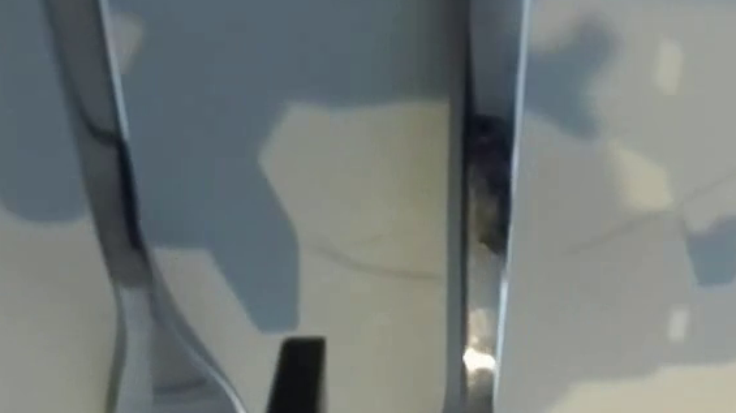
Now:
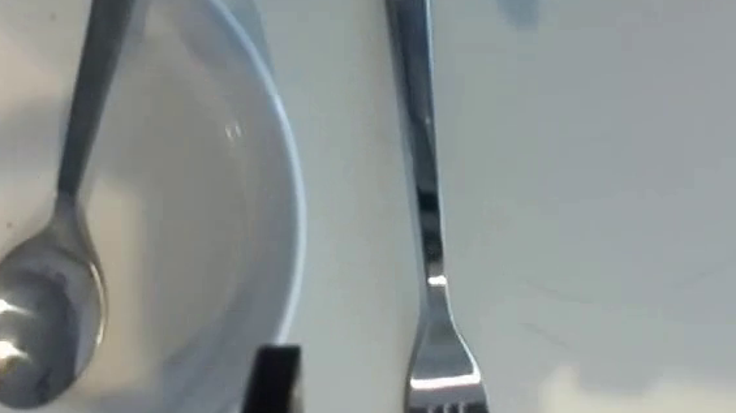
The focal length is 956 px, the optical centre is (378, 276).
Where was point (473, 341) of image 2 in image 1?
[230, 362]
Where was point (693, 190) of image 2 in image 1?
[638, 92]
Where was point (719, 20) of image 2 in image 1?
out of view
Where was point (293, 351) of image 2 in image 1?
on the gripper
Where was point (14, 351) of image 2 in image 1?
out of view
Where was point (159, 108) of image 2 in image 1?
out of view
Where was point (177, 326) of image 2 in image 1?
out of view
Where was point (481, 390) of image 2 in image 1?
out of view
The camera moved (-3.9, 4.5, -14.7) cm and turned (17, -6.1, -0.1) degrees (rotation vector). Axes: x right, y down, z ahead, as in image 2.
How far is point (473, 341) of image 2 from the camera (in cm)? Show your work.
In image 1: (230, 362)
Lens distortion: small
With the camera's turn undone = (230, 362) rotated by (-17, 6.1, 0.1) degrees = (326, 662)
Shift in y = 662 - 341 = 321 px
Pixels from centre = 662 - 276 = 386 px
Depth = (focal length × move down - pixels from centre × move ahead) / shift = (956 × 4.5 - 386 × (-14.7)) / 321 = (4302 - (-5674.2)) / 321 = 9976.2 / 321 = 31.1 cm
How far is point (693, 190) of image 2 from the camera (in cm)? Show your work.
In image 1: (638, 92)
Lens distortion: small
With the camera's turn undone = (638, 92) rotated by (-17, 6.1, 0.1) degrees = (748, 378)
Shift in y = 378 - 190 = 188 px
Pixels from centre = 378 - 276 = 102 px
Depth = (focal length × move down - pixels from centre × move ahead) / shift = (956 × 4.5 - 102 × (-14.7)) / 188 = (4302 - (-1499.4)) / 188 = 5801.4 / 188 = 30.9 cm
